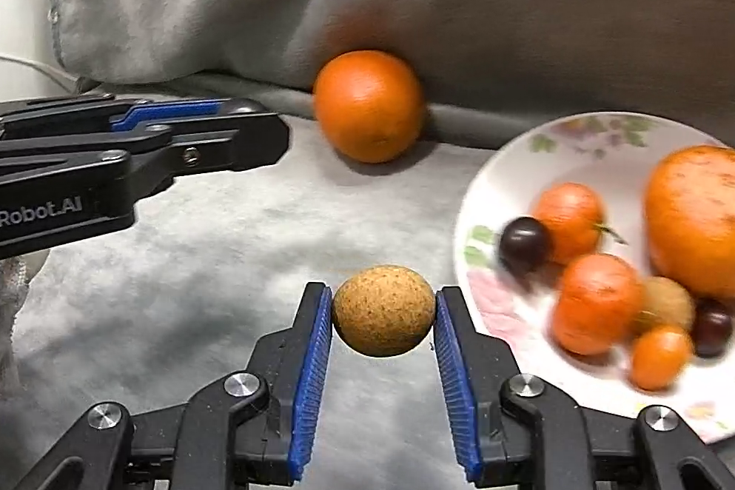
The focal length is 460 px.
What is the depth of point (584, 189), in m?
0.190
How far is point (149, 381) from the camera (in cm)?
19.1
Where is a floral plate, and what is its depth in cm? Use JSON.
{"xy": [605, 152], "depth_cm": 22.5}
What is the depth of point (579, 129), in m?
0.229
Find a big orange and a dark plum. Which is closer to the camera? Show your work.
Big orange: pixel (367, 98), depth ≈ 24.4 cm
Dark plum: pixel (523, 245), depth ≈ 17.7 cm
Comparison: 17.7 < 24.4
Closer: dark plum
